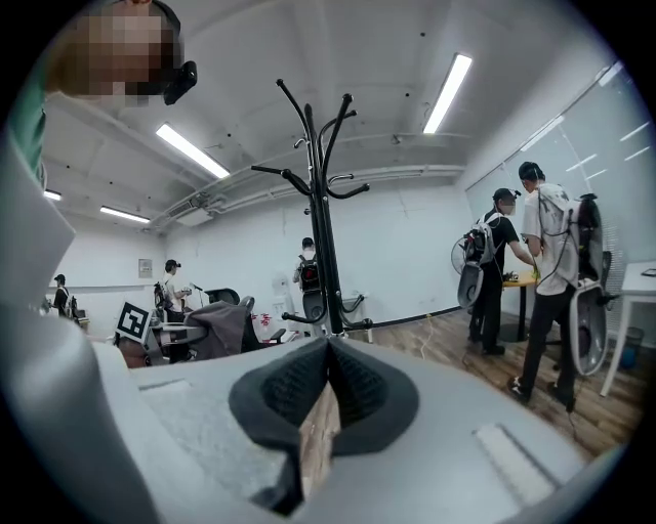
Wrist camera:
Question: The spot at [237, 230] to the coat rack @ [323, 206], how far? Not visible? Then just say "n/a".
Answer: The coat rack @ [323, 206] lies at a distance from the spot at [237, 230] of about 3.55m.

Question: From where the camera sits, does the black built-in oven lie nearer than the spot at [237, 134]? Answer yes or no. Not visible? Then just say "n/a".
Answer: n/a

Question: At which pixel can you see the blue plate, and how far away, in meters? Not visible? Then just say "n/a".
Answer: n/a

